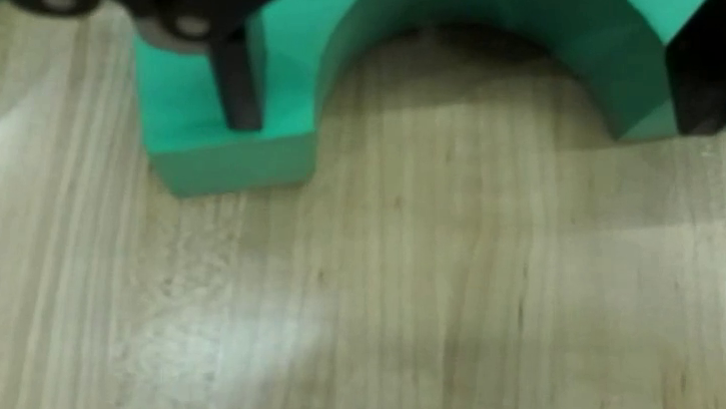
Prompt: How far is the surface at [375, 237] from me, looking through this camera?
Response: 185 millimeters

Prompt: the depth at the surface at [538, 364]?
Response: 178 millimeters

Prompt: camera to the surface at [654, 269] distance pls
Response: 185 millimeters

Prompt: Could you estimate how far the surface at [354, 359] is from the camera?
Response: 177 millimeters

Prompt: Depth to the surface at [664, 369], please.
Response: 179 millimeters

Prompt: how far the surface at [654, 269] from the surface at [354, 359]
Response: 76 millimeters

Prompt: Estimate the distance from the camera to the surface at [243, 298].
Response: 180 millimeters

